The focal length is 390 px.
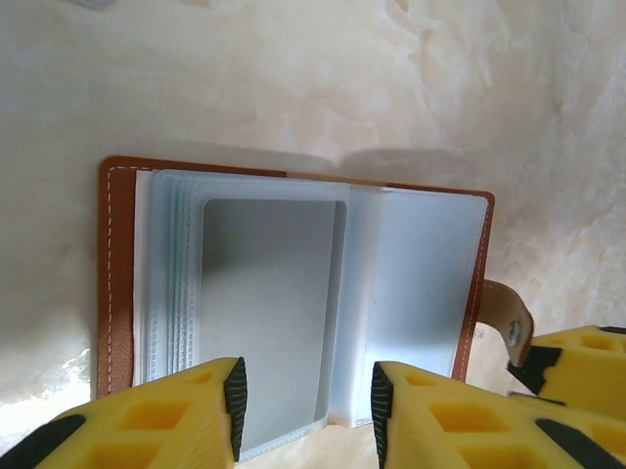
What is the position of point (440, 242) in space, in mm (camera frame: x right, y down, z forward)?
(53, 2, 153)

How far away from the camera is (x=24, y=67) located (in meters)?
0.09

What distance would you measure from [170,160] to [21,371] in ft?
0.23

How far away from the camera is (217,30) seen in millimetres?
114

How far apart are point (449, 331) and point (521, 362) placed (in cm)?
2.9

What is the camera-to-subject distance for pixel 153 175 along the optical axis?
0.344 feet

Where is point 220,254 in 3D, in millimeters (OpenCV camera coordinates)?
(-25, 5, 110)

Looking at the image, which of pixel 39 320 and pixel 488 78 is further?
pixel 488 78

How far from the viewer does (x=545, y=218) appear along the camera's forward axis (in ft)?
0.85

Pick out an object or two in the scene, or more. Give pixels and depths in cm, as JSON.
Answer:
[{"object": "card holder", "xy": [411, 293], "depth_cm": 15.2}, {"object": "table", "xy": [293, 88], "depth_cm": 13.2}, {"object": "grey card", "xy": [269, 303], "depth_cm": 12.4}, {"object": "leather strap", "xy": [504, 318], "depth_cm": 16.7}]

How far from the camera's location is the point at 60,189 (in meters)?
0.10

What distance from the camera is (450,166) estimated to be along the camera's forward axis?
18.9cm

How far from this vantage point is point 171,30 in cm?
10.6

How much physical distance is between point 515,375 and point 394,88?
128 millimetres

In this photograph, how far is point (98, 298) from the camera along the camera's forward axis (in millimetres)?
106

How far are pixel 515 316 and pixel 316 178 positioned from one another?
10.2 centimetres

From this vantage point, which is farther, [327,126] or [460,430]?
[327,126]
